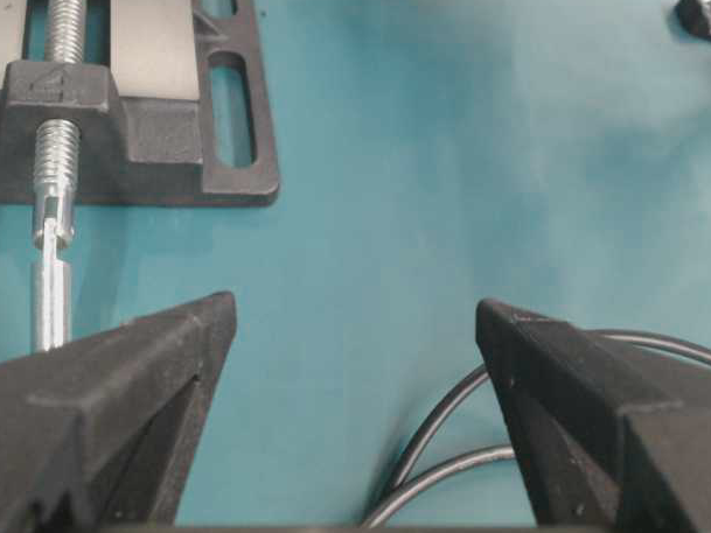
### How far does the grey metal vise at 130,128 lie from the point of view of this shot, in cm? Reply in plain English.
Seen from the camera, the grey metal vise at 130,128 lies at a depth of 27.8 centimeters.

### Given the surface at 690,412 and the surface at 499,498, return the one farther from the camera. Reply in plain English.
Between the surface at 690,412 and the surface at 499,498, the one lying at greater depth is the surface at 499,498.

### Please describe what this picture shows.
A blue-green surface holds part of a dark grey metal vise with a threaded screw at the upper left and a dark cable at the lower right, with two dark gripper fingers in the foreground.

### the surface at 627,359 vs the surface at 119,133, which is further away
Reply in plain English.
Looking at the surface at 627,359 and the surface at 119,133, the one further back is the surface at 119,133.

### Which of the surface at 627,22 and the surface at 103,112 is at the greater distance from the camera? Reply in plain English.
Of the surface at 627,22 and the surface at 103,112, the more distant from the viewpoint is the surface at 627,22.

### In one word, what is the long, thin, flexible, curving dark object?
Cable

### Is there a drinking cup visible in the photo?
No, there is not.

